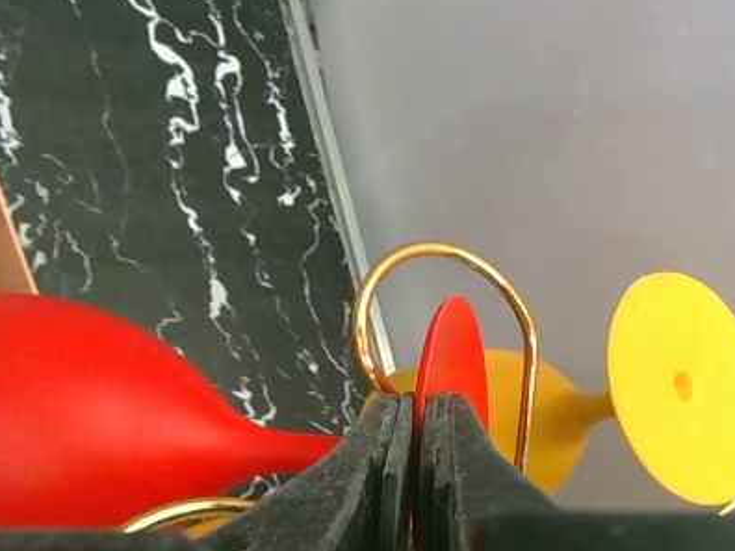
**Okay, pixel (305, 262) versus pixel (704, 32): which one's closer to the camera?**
pixel (704, 32)

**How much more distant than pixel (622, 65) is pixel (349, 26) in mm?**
241 millimeters

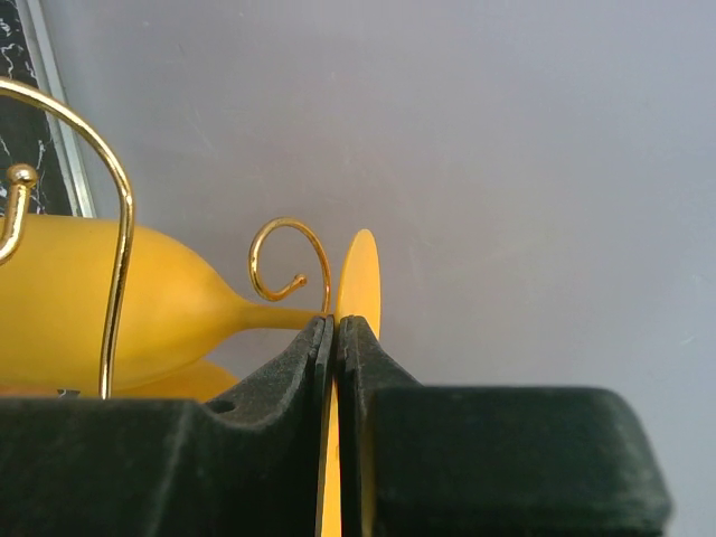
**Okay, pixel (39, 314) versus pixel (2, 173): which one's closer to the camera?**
pixel (39, 314)

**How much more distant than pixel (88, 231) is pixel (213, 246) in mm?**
214 millimeters

